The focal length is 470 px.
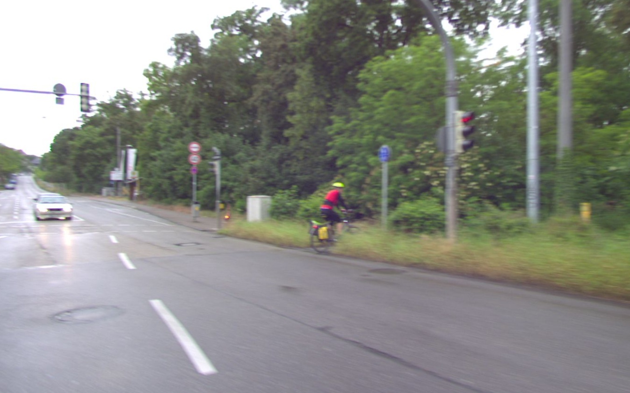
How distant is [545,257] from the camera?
7.24 m

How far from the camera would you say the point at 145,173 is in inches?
2169

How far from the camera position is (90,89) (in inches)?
853

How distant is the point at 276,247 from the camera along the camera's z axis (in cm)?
1400

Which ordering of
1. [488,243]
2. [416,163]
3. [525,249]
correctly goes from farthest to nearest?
1. [416,163]
2. [488,243]
3. [525,249]

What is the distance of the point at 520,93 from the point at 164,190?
3532 centimetres

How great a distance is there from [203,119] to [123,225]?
790 inches

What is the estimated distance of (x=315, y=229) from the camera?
12085 millimetres

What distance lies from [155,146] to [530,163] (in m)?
44.2

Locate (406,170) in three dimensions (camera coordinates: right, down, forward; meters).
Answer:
(3.77, -1.06, 18.88)

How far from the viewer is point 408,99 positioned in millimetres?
20044

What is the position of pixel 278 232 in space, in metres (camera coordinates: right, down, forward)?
(-1.11, 1.08, 14.58)

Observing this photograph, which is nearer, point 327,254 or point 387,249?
point 387,249

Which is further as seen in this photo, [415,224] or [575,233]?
[415,224]

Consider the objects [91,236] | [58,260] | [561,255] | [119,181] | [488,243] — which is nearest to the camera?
[561,255]

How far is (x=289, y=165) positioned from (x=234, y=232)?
47.7ft

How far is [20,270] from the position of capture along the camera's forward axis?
884cm

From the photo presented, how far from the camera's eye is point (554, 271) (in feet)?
23.1

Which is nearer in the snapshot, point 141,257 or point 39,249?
point 141,257

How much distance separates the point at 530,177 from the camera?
55.6ft

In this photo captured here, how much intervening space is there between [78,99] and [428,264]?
18198mm

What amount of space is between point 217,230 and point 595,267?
52.3 feet

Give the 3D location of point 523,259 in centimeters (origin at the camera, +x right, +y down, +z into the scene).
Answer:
(349, 103, 755)
